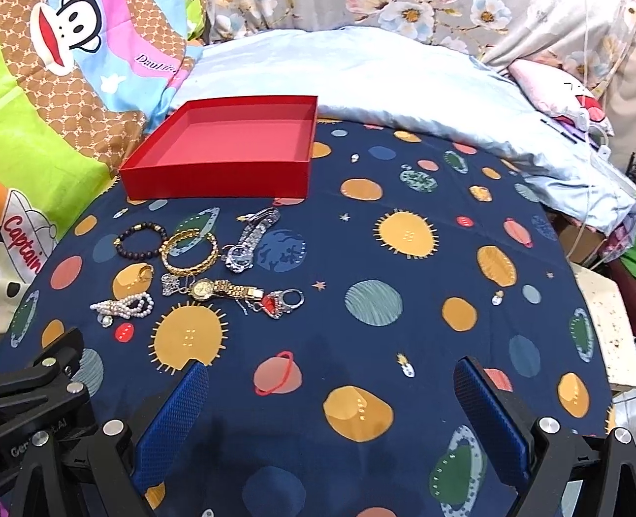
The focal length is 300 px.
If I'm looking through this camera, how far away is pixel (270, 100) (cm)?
about 48.0 centimeters

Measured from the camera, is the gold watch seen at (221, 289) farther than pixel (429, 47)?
no

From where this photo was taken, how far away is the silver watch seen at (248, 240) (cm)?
about 29.9 centimeters

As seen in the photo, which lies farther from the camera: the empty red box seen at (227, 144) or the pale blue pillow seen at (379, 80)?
the pale blue pillow

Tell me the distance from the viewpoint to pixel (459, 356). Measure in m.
about 0.229 meters

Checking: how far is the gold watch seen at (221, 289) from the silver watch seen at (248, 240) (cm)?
about 6.4 centimeters

